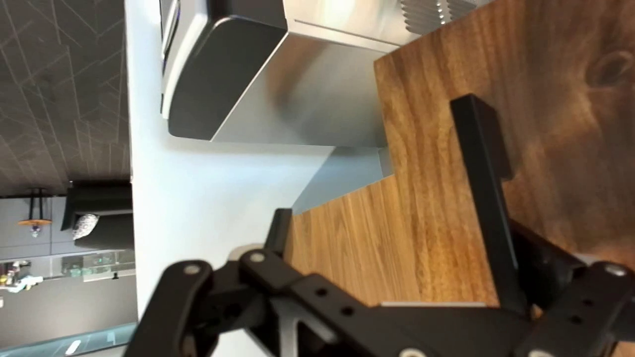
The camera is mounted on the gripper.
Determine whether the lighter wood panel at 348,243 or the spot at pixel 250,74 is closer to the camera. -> The spot at pixel 250,74 is the nearer one.
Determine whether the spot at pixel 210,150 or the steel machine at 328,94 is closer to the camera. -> The steel machine at 328,94 is the nearer one.
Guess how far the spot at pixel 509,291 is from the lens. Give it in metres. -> Somewhere near 0.132 m.
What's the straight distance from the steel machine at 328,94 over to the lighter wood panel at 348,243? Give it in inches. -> I'd say 10.0 in.
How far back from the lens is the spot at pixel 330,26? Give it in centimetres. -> About 46.0 cm from the camera.
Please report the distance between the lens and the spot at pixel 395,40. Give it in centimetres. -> 51.9 cm, roughly.
